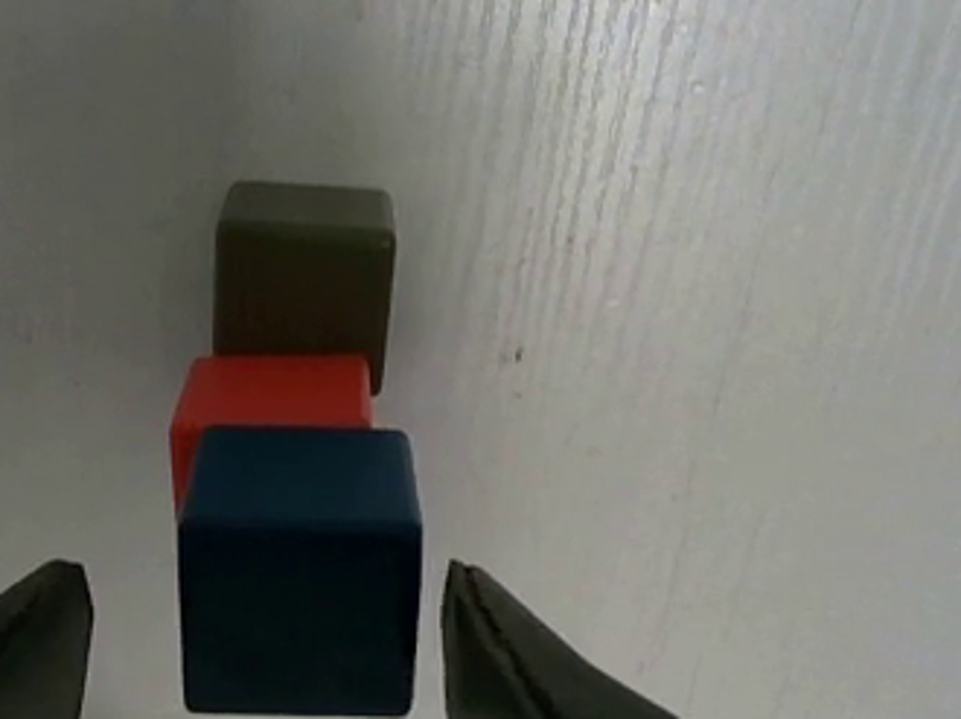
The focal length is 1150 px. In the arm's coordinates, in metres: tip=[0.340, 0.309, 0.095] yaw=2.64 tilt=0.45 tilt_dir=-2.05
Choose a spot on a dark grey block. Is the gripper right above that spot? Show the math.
Dark grey block: at (307, 269)
Where the gripper would land: (264, 586)
Gap right in the image ≈ 0.005 m
Gap up in the image ≈ 0.029 m
Image right, in the arm's axes = (cos(yaw), sin(yaw)) = (cos(2.64), sin(2.64)) = (-0.877, 0.481)
Image up, in the arm's axes = (-sin(yaw), cos(yaw)) = (-0.481, -0.877)
Move = gap right * image right + gap up * image up = 0.005 * (-0.877, 0.481) + 0.029 * (-0.481, -0.877) = (-0.018, -0.023) m
Goal = tip + move = (0.340, 0.309) + (-0.018, -0.023) = (0.322, 0.286) m
Length of the move = sqrt((-0.018)^2 + (-0.023)^2) = 0.029 m
Lined up (within 0.02 m)? 0.029 >= 0.02, so no
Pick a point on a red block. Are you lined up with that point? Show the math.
Red block: at (269, 391)
Where the gripper would land: (264, 586)
Gap right in the image ≈ -0.001 m
Gap up in the image ≈ 0.013 m
Image right, in the arm's axes = (cos(yaw), sin(yaw)) = (cos(2.64), sin(2.64)) = (-0.877, 0.481)
Image up, in the arm's axes = (-sin(yaw), cos(yaw)) = (-0.481, -0.877)
Move = gap right * image right + gap up * image up = -0.001 * (-0.877, 0.481) + 0.013 * (-0.481, -0.877) = (-0.005, -0.012) m
Goal = tip + move = (0.340, 0.309) + (-0.005, -0.012) = (0.335, 0.297) m
Length of the move = sqrt((-0.005)^2 + (-0.012)^2) = 0.013 m
Lined up (within 0.02 m)? 0.013 < 0.02, so yes
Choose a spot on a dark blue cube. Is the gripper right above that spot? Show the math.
Dark blue cube: at (304, 566)
Where the gripper would land: (264, 586)
Gap right in the image ≈ 0.006 m
Gap up in the image ≈ 0.008 m
Image right, in the arm's axes = (cos(yaw), sin(yaw)) = (cos(2.64), sin(2.64)) = (-0.877, 0.481)
Image up, in the arm's axes = (-sin(yaw), cos(yaw)) = (-0.481, -0.877)
Move = gap right * image right + gap up * image up = 0.006 * (-0.877, 0.481) + 0.008 * (-0.481, -0.877) = (-0.009, -0.004) m
Goal = tip + move = (0.340, 0.309) + (-0.009, -0.004) = (0.331, 0.305) m
Length of the move = sqrt((-0.009)^2 + (-0.004)^2) = 0.010 m
Lined up (within 0.02 m)? 0.010 < 0.02, so yes
